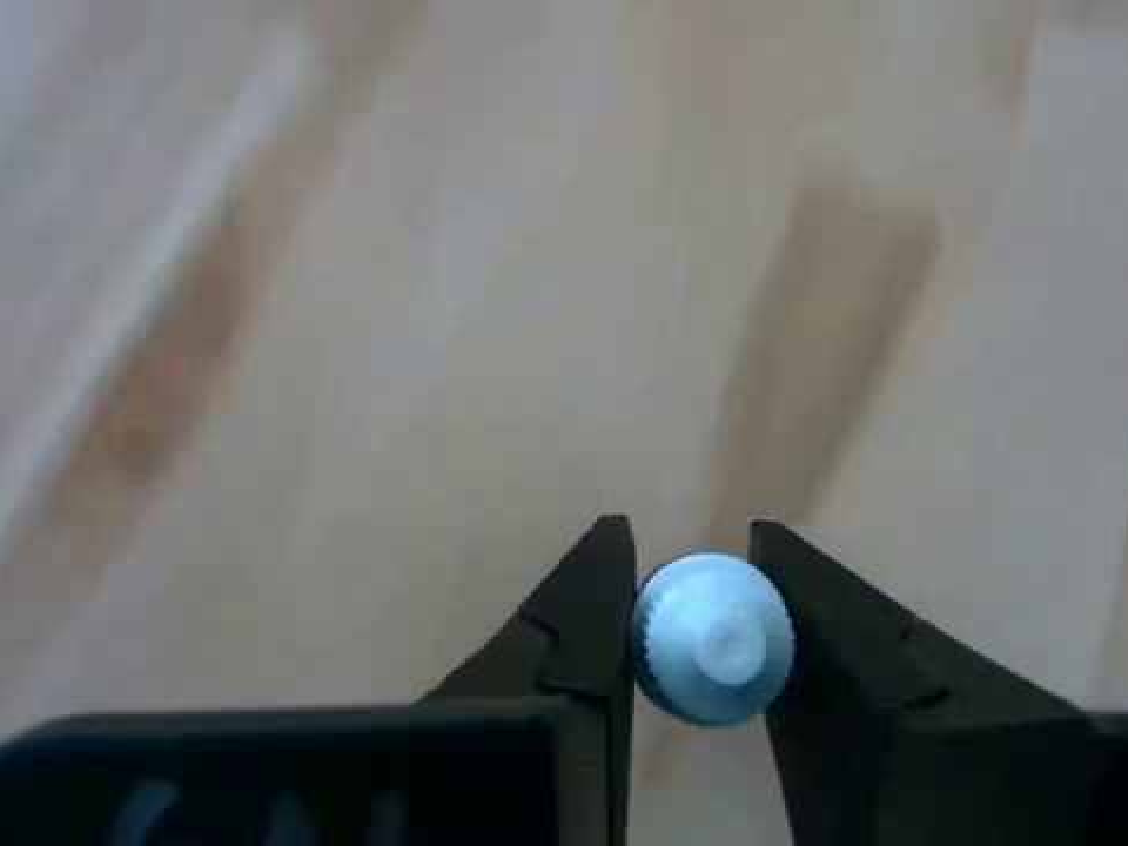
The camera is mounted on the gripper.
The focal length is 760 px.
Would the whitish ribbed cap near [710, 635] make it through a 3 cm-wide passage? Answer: yes
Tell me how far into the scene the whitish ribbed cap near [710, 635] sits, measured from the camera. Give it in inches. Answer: The whitish ribbed cap near [710, 635] sits about 2.8 in away.
